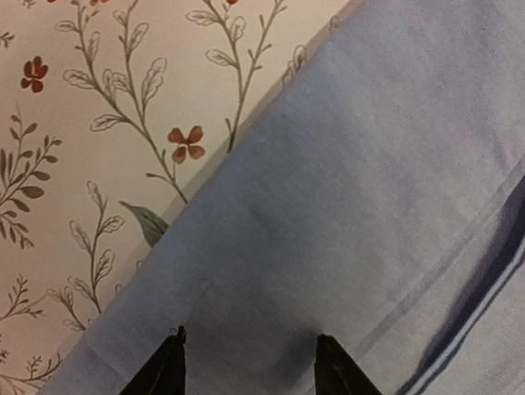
Horizontal alignment with the floral table cover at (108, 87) requires moving which way, left or right?
Answer: Left, I think.
If the jaws kept going straight ahead, would they pass within 4 centimeters of the cloth at (365, 191)? Answer yes or no.
Answer: No
If we only count the gripper's forward direction, how far is the floral table cover from the fingertips?
Answer: Looks like 5.1 centimeters.
Identify whether the end effector should move up or down in the wrist image to point at the floral table cover.
Answer: Up from the camera's view.
